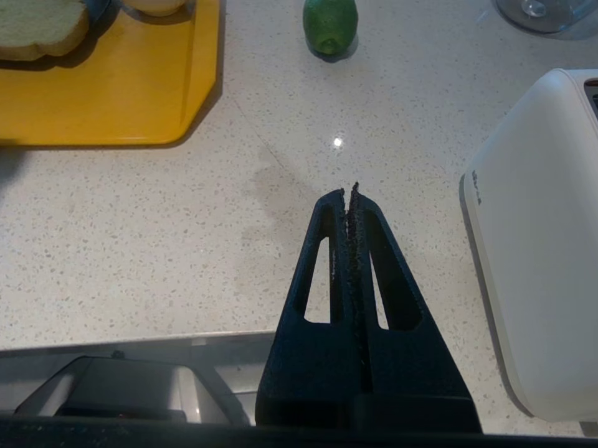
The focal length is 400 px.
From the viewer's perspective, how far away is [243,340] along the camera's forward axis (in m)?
0.328

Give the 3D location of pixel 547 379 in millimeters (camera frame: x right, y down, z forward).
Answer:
(166, 104, 264)

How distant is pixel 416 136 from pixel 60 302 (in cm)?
36.9

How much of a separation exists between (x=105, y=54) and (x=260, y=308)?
34.0cm

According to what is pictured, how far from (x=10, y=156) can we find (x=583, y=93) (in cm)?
47.9

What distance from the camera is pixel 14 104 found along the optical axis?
1.363 ft

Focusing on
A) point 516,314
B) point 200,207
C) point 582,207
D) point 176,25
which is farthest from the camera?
point 176,25

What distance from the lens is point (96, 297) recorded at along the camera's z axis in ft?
1.101

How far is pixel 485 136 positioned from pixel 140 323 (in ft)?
1.265

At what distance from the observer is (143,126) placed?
0.413m

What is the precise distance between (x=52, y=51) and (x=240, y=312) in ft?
1.094

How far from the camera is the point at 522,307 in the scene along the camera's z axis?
28.7 centimetres

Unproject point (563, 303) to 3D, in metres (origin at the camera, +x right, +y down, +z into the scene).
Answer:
(0.167, 0.050, 0.248)

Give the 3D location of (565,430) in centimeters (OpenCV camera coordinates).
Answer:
(19.8, 15.3, 29.1)

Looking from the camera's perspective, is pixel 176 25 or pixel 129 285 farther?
pixel 176 25

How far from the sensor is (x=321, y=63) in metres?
0.472

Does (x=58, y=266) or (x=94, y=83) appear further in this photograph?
(x=94, y=83)

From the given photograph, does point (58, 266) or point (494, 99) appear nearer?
point (58, 266)

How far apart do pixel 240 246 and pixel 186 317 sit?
77 millimetres

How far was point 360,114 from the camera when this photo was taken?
43.7 cm

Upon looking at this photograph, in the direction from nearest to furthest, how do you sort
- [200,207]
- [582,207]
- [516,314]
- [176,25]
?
[582,207], [516,314], [200,207], [176,25]

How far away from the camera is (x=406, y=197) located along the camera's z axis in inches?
15.29

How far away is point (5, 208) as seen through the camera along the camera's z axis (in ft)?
1.205
